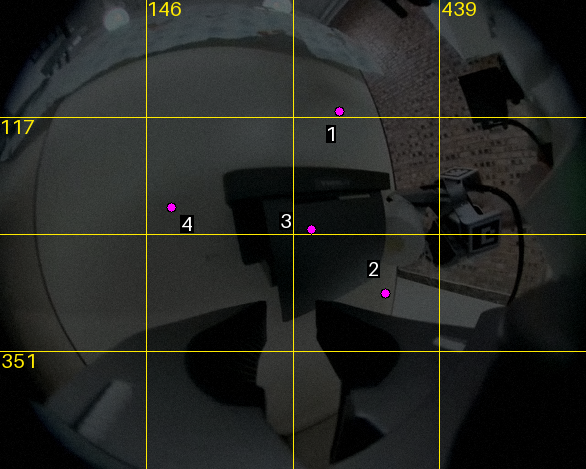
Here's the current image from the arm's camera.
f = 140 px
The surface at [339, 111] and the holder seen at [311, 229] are 0.302 m apart.
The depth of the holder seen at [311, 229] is 0.099 m.
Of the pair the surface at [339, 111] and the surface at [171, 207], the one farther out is the surface at [339, 111].
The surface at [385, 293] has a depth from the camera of 0.324 m.
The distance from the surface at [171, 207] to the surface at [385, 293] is 0.495 m.
